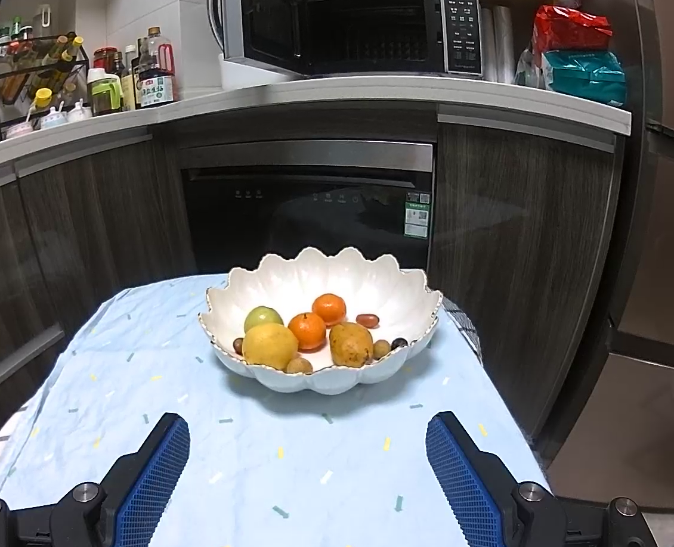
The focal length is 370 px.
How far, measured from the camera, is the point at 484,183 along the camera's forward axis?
1.907ft

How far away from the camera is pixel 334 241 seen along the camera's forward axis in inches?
29.20

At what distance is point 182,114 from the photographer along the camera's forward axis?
714mm

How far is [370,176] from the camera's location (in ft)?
2.154

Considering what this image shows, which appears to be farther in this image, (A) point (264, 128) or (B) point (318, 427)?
(A) point (264, 128)

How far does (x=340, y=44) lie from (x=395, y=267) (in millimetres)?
620

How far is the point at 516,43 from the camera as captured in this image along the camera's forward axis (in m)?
0.790

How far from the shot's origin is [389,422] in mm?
331

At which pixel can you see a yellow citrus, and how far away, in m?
(268, 346), 0.368 m

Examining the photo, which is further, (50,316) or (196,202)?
(196,202)

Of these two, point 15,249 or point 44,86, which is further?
point 44,86

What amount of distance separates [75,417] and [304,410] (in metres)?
0.263

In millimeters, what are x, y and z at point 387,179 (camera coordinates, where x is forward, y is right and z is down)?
(647, 93, -171)

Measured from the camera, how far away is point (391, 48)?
74.3cm

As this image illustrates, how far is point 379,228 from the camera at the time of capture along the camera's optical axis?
0.693m

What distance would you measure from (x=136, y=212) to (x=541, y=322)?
0.896 meters

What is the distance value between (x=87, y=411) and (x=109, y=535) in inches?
14.54

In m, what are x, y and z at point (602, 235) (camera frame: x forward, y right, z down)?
(0.520, 0.464, -0.080)

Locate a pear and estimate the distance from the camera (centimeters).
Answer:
(351, 344), 38.5 centimeters

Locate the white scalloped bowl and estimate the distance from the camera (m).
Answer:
[412,287], 0.478 m

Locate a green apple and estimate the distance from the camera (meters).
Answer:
(263, 317), 0.423 meters
